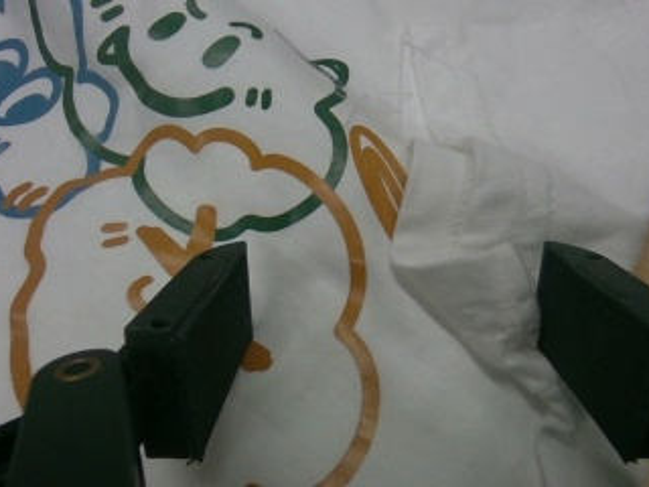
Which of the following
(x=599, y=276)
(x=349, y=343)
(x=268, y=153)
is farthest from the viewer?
(x=268, y=153)

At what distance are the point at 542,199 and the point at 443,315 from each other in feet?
0.122

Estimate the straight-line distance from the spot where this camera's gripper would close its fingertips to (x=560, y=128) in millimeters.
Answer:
70

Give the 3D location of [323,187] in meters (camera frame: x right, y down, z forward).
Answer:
(0.000, -0.014, 0.115)

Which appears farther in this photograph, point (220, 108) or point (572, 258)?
point (220, 108)

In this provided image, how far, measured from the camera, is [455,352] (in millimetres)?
90

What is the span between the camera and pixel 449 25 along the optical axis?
0.537ft

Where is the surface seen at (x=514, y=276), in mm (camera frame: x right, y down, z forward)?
(41, 7, 92)

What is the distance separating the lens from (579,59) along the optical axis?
0.149 m

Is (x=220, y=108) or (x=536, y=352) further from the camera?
(x=220, y=108)

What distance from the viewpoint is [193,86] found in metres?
0.148

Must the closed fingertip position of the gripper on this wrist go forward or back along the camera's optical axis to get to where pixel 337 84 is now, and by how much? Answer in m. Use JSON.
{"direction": "forward", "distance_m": 0.038}

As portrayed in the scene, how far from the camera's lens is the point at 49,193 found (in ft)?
0.456

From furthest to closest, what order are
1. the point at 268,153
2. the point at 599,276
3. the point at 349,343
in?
the point at 268,153 → the point at 349,343 → the point at 599,276

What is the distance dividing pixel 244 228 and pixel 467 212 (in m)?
0.055

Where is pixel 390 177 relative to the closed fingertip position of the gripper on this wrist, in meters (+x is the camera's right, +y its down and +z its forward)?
(0.000, -0.024, 0.003)

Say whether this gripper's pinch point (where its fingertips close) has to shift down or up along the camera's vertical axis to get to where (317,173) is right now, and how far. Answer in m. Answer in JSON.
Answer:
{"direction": "up", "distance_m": 0.025}

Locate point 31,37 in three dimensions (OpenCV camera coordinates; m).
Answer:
(-0.114, -0.080, 0.180)

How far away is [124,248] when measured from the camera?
4.73 inches

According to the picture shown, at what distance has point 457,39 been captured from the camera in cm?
16.2

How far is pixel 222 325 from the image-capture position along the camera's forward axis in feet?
0.266

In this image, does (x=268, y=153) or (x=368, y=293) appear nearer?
(x=368, y=293)

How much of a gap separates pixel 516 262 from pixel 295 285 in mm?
50

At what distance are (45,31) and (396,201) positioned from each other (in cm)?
16.0

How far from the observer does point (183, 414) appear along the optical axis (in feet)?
0.225

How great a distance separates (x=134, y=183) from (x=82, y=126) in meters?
0.040
